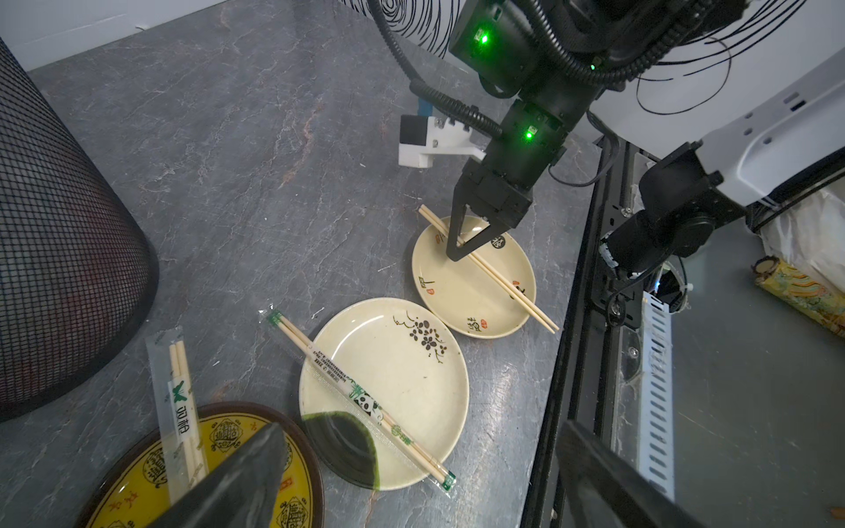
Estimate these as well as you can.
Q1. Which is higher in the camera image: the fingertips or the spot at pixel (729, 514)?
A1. In the camera image, the fingertips appear higher than the spot at pixel (729, 514).

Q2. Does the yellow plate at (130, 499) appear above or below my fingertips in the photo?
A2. In the photo, the yellow plate at (130, 499) is below the fingertips.

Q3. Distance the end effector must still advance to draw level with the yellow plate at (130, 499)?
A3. About 5.0 centimetres, forward only.

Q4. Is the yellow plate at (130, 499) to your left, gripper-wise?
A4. Yes

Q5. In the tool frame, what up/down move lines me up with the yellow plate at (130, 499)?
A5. The gripper should go 13.5 centimetres down.

